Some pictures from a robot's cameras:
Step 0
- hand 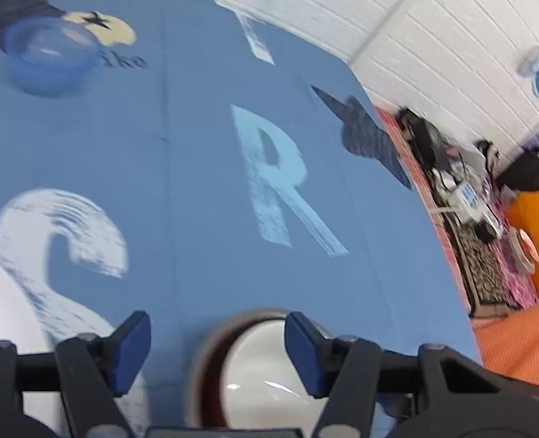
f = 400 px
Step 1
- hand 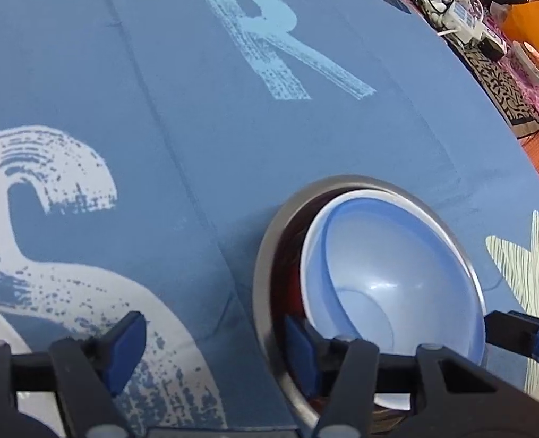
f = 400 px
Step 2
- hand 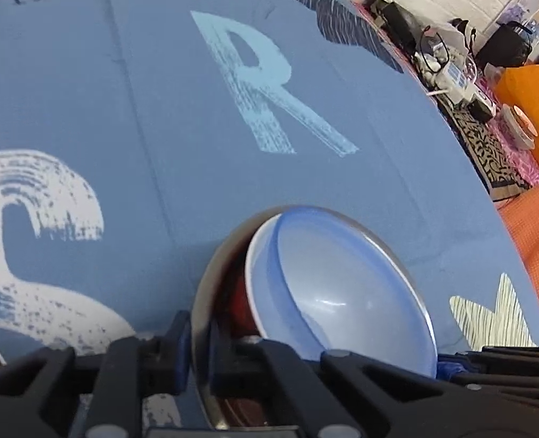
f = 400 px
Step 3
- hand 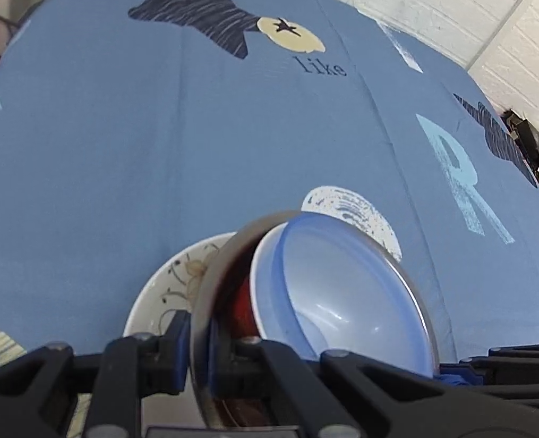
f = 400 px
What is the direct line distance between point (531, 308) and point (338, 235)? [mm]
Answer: Approx. 384 mm
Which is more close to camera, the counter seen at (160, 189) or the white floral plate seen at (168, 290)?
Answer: The white floral plate
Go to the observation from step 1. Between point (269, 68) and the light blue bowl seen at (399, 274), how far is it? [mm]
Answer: Approx. 195 mm
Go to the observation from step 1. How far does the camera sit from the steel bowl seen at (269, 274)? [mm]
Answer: Approx. 155 mm
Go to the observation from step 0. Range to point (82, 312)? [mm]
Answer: Approx. 242 mm
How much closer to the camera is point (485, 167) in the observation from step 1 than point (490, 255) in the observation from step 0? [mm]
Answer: 573 mm
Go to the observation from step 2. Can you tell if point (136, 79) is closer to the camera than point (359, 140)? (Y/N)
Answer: Y
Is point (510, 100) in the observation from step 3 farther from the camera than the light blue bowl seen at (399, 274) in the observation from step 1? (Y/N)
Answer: Y
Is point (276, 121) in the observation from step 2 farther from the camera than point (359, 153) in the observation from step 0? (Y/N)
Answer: N
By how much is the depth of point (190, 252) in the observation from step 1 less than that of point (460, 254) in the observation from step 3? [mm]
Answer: 186 mm
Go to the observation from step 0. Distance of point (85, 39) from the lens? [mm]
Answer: Approx. 348 mm
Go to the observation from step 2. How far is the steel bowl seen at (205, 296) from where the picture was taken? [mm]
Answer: Approx. 142 mm
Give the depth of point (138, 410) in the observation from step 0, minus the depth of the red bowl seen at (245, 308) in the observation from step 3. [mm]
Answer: 84 mm
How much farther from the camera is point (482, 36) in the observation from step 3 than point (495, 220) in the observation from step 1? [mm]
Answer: 488 mm
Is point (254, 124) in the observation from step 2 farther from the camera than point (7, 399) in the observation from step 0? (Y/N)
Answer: Y
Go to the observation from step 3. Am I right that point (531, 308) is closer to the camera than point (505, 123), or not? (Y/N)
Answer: Y
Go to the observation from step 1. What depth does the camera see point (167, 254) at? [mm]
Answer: Approx. 199 mm
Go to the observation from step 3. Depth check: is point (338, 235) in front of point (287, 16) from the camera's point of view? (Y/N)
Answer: Y
